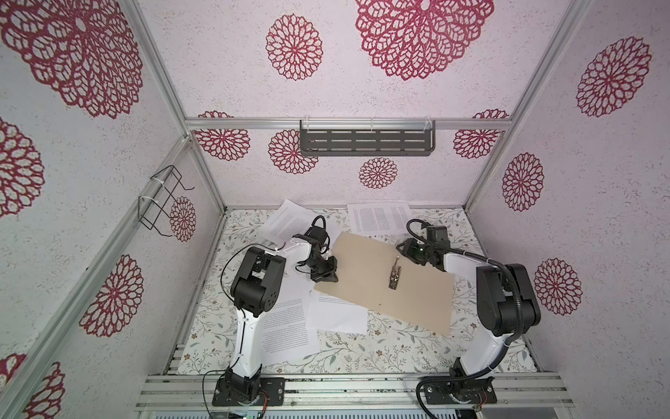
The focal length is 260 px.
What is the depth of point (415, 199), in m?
1.267
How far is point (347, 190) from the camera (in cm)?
122.2
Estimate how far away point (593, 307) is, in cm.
68.3
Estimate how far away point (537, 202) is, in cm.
88.2
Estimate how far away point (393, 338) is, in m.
0.856
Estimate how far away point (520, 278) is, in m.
0.524
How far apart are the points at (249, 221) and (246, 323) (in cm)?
67.0
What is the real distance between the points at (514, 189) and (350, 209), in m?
0.655
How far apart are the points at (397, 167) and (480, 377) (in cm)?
80.9
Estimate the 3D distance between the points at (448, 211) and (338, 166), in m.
0.567
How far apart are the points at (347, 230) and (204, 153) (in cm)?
66.8
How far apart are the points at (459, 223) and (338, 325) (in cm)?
72.0
